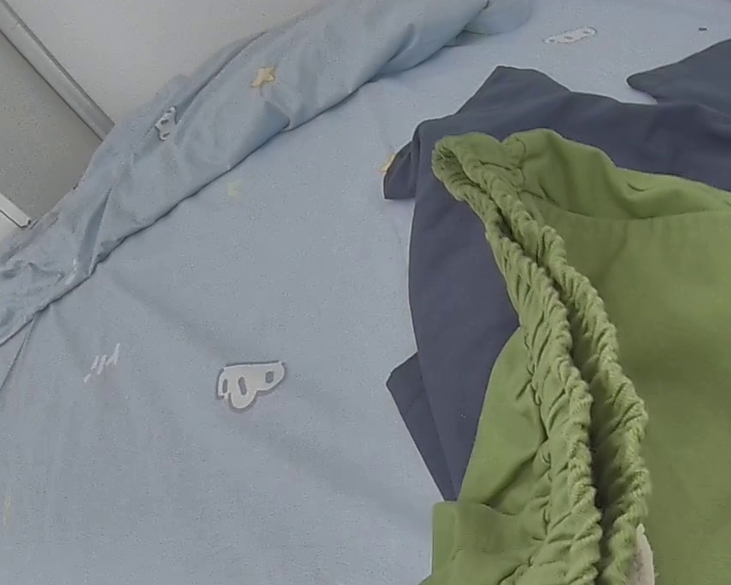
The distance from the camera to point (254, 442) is 0.245 m.
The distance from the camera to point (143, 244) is 0.540 m.
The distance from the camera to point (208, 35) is 1.363 m.
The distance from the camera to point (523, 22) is 0.444 m.
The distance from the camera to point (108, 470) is 0.307 m.
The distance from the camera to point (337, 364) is 0.249 m.
